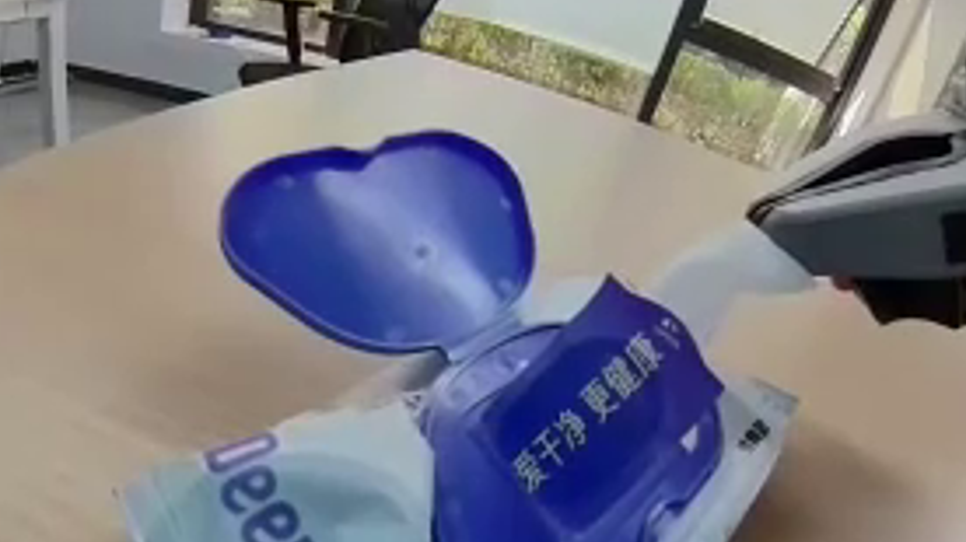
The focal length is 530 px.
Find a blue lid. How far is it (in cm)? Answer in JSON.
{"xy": [393, 250], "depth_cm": 15.9}
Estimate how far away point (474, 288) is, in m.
0.16
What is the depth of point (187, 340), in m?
0.18
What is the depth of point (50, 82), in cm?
104.5
